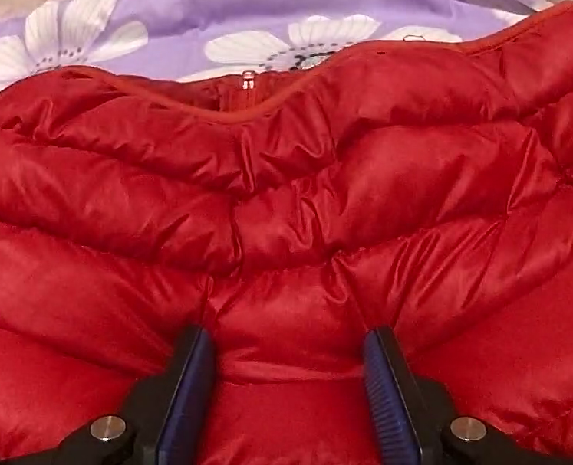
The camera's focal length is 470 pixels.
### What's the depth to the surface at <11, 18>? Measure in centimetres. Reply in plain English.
The distance between the lens and the surface at <11, 18> is 46.3 centimetres.

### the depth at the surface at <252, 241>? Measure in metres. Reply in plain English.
The camera is separated from the surface at <252, 241> by 0.127 metres.

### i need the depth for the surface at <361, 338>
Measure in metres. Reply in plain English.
In camera coordinates, the surface at <361, 338> has a depth of 0.118 metres.

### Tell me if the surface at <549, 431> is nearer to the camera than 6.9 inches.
yep

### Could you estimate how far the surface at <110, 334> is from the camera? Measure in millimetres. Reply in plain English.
Seen from the camera, the surface at <110, 334> lies at a depth of 112 millimetres.

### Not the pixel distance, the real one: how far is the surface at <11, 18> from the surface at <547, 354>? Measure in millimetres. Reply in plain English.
A string stretched from the surface at <11, 18> to the surface at <547, 354> would measure 612 millimetres.

